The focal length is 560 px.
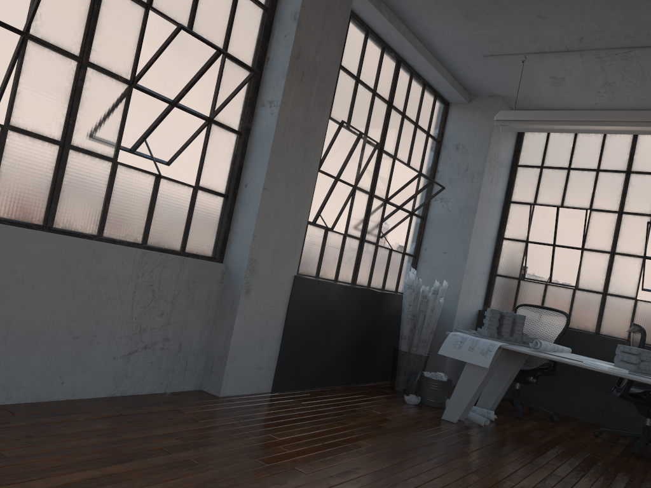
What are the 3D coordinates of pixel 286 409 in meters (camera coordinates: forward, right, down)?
(3.85, -0.27, 1.02)

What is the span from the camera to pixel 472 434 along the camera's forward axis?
4227 mm

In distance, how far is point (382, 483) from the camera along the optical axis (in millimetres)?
2809

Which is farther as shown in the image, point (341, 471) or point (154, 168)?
point (154, 168)

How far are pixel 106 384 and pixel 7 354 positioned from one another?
0.63m

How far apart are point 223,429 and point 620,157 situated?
5.31m

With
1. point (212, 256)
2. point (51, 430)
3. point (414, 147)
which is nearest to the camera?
point (51, 430)

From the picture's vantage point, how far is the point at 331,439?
3.37m

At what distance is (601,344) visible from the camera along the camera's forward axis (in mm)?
5926

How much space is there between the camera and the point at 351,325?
5.03 m

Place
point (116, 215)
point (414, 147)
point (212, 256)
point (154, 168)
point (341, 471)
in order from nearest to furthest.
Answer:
point (341, 471) → point (116, 215) → point (212, 256) → point (414, 147) → point (154, 168)

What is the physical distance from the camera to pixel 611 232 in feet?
20.2

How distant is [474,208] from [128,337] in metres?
4.10

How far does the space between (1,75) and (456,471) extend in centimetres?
318

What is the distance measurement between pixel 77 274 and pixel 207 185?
1087 millimetres

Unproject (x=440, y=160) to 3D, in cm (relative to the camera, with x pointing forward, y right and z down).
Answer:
(648, 132, -114)

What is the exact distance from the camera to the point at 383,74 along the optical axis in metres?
5.33

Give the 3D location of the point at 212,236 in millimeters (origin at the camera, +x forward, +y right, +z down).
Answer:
(3887, -778, -159)

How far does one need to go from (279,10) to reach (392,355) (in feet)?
11.2

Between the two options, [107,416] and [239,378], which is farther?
[239,378]

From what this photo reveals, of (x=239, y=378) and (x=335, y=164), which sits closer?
(x=239, y=378)

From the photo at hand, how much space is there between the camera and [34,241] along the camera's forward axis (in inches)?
111

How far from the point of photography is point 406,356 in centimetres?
533
